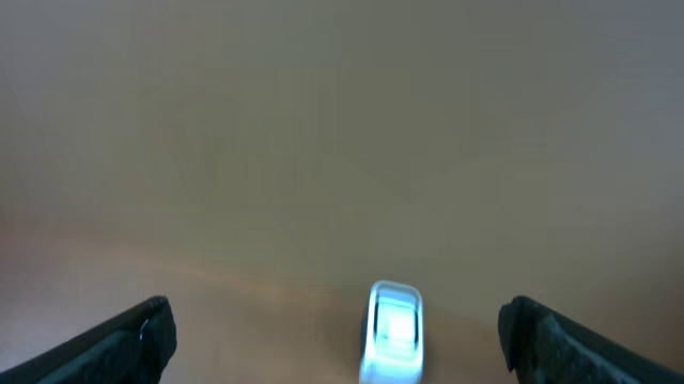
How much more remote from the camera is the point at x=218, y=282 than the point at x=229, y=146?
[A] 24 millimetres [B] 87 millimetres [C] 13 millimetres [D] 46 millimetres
[B] 87 millimetres
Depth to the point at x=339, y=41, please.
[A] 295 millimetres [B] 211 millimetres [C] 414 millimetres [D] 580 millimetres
[C] 414 millimetres
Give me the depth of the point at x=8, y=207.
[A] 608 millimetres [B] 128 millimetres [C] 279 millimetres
[A] 608 millimetres
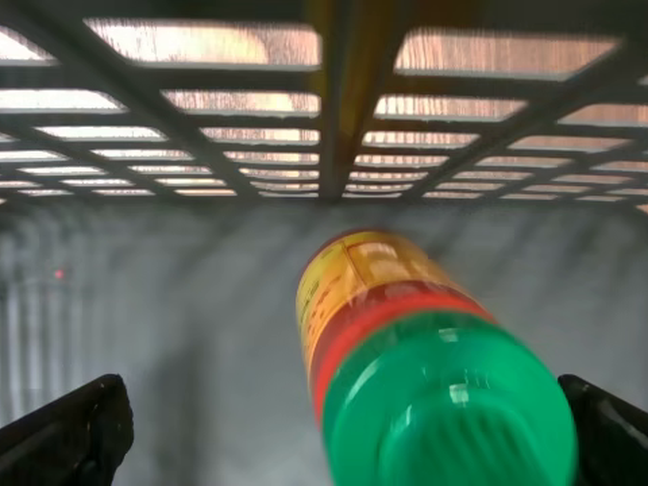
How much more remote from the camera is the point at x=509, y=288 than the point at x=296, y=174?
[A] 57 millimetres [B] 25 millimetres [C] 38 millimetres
[A] 57 millimetres
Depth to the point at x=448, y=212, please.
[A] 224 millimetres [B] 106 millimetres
[A] 224 millimetres
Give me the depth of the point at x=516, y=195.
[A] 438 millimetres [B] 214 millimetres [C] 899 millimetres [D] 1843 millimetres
[B] 214 millimetres
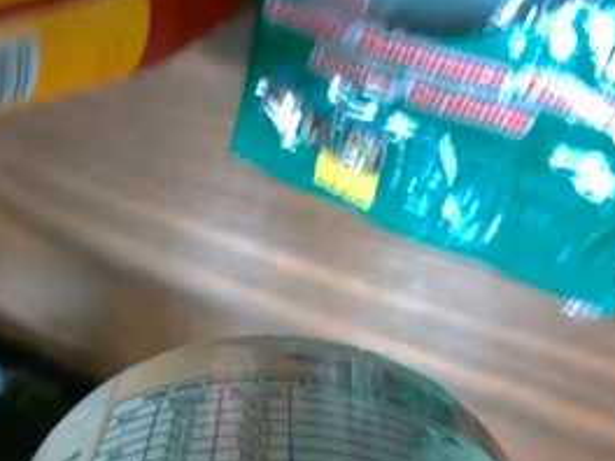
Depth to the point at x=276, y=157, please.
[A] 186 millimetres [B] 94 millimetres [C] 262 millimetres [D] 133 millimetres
[C] 262 millimetres
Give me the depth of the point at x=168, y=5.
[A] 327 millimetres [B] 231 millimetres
[B] 231 millimetres
